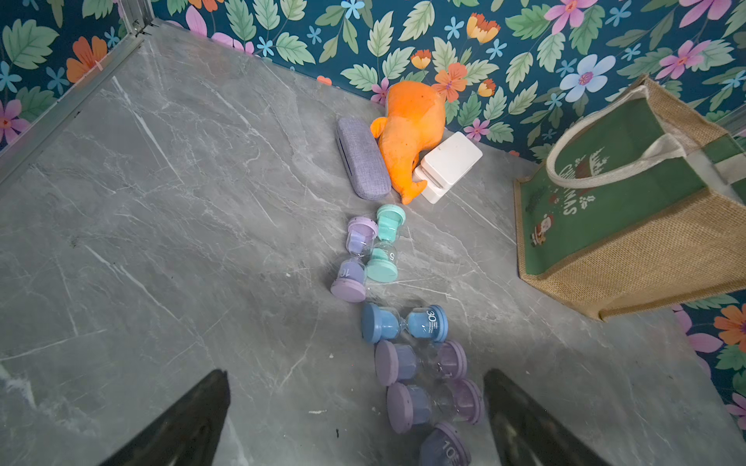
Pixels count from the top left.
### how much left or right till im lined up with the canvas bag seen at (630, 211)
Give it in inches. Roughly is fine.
right: 13 inches

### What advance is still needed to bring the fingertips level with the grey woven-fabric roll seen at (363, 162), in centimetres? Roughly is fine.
around 35 centimetres

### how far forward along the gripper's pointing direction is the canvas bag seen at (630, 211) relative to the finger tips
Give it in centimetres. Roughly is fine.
around 24 centimetres

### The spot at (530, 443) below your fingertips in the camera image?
yes

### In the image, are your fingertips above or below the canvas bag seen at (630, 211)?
below

